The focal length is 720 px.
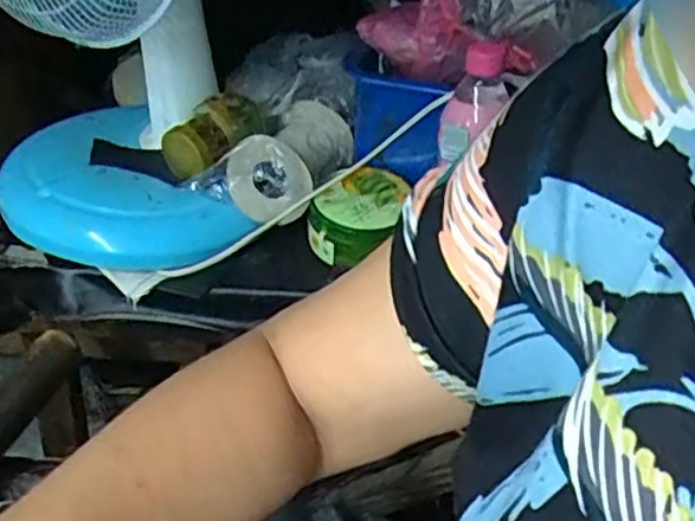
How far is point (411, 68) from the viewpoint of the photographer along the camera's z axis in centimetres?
71.6

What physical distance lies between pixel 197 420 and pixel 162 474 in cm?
2.8

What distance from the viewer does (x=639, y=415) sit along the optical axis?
21.4cm

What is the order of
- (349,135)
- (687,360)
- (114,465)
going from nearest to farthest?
1. (687,360)
2. (114,465)
3. (349,135)

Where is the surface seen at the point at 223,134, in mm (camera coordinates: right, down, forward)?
(-117, -119, 673)

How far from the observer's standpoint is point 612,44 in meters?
0.225

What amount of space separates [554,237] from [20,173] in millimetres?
621

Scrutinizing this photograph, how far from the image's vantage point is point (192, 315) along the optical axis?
0.662m

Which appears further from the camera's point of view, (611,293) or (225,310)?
(225,310)

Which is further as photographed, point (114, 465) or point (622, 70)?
point (114, 465)

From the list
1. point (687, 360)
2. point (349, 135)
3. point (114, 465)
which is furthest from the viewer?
point (349, 135)

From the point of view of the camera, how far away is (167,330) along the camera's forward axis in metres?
0.688

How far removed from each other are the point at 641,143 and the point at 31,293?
24.27 inches

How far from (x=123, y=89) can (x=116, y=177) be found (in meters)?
0.396

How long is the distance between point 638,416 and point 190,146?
0.534 m

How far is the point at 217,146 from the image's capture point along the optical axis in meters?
0.671

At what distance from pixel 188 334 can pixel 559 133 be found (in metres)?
0.525

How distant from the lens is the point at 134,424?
0.312 meters

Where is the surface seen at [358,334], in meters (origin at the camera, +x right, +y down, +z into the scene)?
(0.005, 0.032, 0.313)

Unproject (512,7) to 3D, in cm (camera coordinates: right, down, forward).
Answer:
(13.9, -21.4, 61.6)

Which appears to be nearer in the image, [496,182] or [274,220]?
[496,182]

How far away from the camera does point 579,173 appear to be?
228 millimetres

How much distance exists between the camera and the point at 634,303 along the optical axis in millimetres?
210
